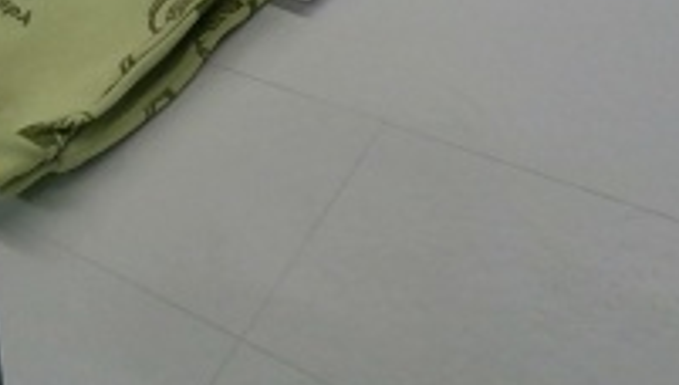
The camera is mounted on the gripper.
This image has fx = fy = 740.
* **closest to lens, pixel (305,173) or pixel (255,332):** pixel (255,332)
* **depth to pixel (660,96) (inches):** 10.0
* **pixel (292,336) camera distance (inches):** 8.5
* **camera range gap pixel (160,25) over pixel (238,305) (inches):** 1.7
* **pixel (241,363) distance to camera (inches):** 8.3
